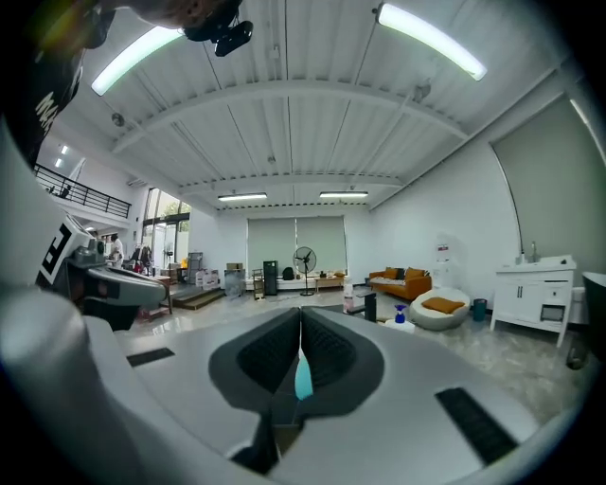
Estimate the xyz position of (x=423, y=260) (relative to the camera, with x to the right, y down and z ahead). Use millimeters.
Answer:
(2653, 453, 2605)

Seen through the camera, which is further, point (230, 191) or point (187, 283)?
point (187, 283)

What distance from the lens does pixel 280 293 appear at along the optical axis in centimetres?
418.0

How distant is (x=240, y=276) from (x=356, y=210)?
4397 millimetres

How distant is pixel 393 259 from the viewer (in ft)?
12.080

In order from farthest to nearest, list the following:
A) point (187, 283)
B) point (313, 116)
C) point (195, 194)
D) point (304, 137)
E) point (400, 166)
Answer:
point (187, 283)
point (195, 194)
point (400, 166)
point (304, 137)
point (313, 116)

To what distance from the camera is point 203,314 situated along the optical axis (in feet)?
7.732

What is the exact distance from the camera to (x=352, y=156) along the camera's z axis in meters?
2.355

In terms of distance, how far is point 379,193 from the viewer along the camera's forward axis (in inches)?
153.61

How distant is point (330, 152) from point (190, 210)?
17.711 feet

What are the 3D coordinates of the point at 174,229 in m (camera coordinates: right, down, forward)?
(-5.401, -0.414, 4.763)

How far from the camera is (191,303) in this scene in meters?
2.596

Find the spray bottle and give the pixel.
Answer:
[301, 379]

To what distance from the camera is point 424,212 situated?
2523 millimetres

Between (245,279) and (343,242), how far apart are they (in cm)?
347.7

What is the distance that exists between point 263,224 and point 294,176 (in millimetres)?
2344

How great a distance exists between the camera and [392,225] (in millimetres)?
3682

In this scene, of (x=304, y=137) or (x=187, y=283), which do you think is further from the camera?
(x=187, y=283)
